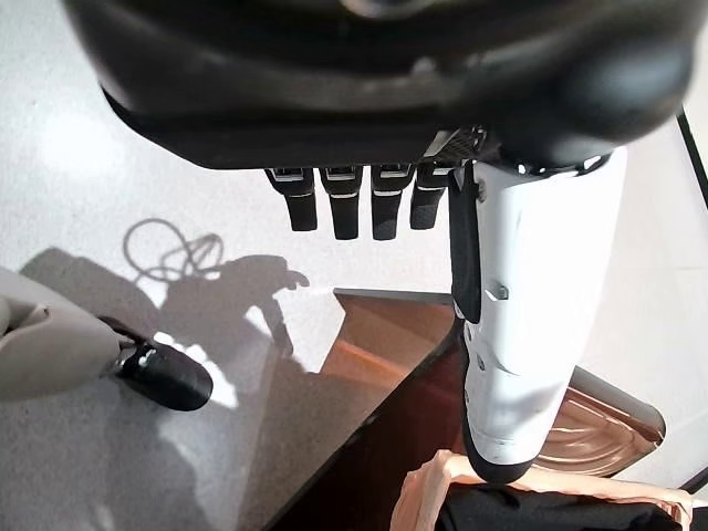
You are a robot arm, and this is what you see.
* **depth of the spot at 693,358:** 108 cm.
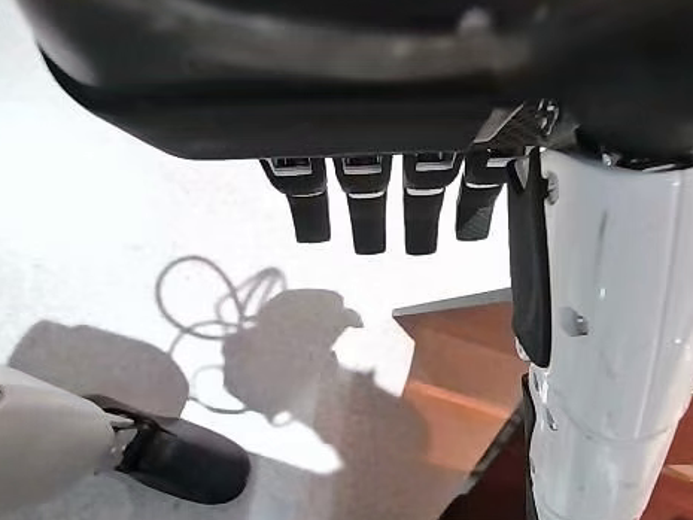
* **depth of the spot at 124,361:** 51 cm.
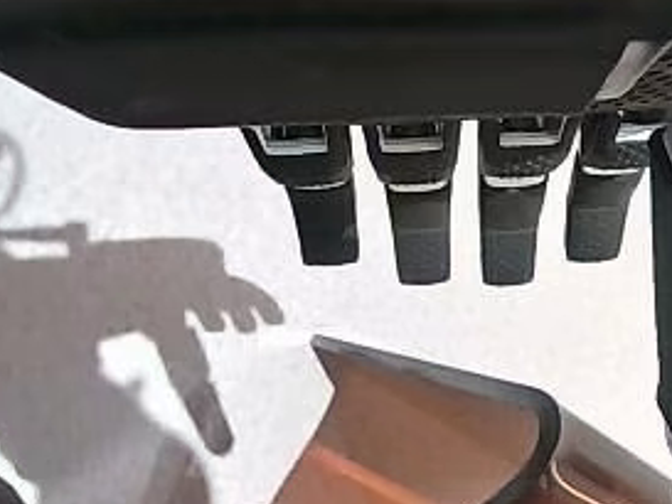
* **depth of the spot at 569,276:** 74 cm.
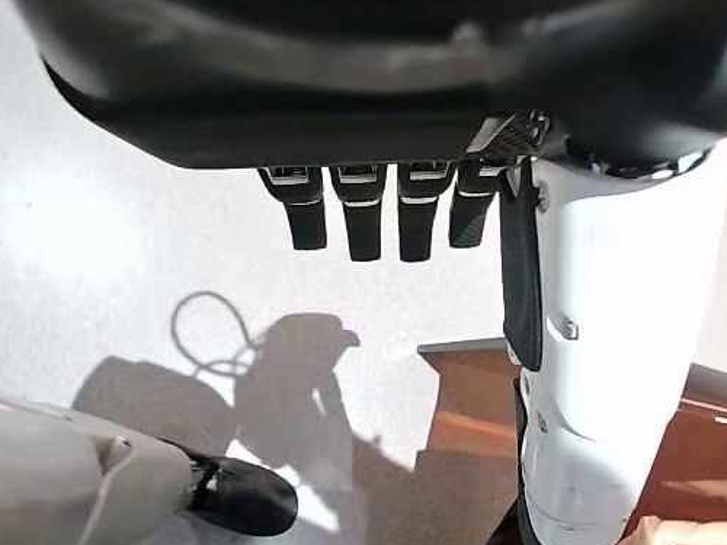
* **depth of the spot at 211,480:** 46 cm.
